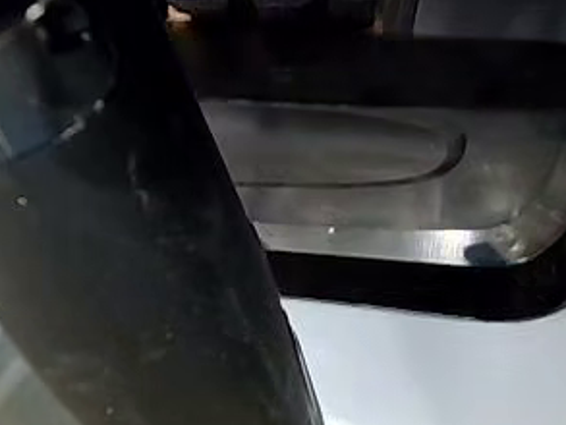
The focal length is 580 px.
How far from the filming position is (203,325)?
0.067 meters

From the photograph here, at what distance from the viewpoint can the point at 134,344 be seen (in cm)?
6.4

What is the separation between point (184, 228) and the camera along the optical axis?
6.0 centimetres

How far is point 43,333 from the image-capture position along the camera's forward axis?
62 millimetres

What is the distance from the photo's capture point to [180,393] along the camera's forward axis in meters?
0.071

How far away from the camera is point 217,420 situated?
7.6 centimetres

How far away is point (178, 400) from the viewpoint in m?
0.072

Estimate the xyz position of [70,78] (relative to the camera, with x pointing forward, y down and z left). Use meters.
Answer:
(0.048, -0.012, 0.018)

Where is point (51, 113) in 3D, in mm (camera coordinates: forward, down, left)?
(48, -9, 20)

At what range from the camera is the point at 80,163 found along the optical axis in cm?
5.1

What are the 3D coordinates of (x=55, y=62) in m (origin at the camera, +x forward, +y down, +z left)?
(0.047, -0.013, 0.019)

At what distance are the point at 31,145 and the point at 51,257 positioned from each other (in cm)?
1.2

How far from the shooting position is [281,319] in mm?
80
